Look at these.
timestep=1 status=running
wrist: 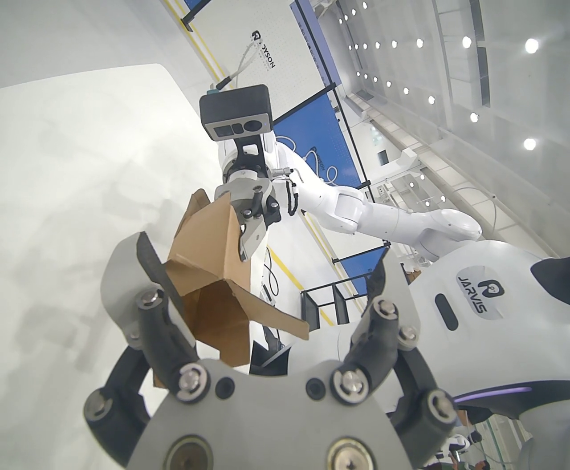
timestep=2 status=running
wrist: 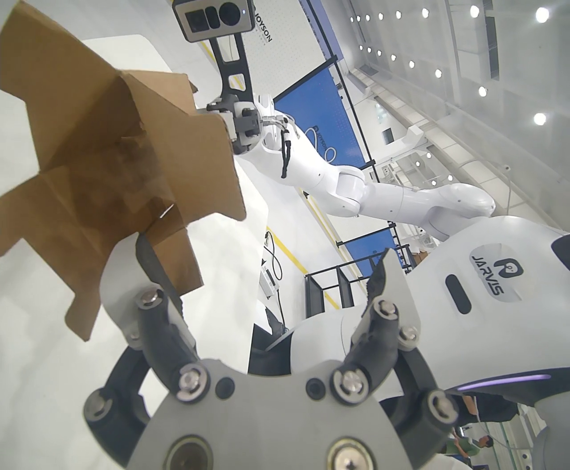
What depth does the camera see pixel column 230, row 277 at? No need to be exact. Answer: 0.5 meters
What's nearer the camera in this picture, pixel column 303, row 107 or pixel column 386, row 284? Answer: pixel column 386, row 284
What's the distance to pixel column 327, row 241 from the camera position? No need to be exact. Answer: 3.6 meters
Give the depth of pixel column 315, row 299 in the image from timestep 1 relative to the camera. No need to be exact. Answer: 2.6 meters
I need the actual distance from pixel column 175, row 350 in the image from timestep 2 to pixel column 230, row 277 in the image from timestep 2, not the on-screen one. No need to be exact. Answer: 0.4 meters
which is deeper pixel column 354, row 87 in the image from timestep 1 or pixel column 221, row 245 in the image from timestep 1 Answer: pixel column 354, row 87 in the image from timestep 1
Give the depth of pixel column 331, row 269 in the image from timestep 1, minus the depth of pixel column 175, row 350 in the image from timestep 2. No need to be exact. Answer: 3.7 meters
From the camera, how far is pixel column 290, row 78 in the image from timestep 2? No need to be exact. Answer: 2.4 meters
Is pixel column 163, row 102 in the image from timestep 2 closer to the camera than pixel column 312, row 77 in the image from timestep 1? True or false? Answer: true
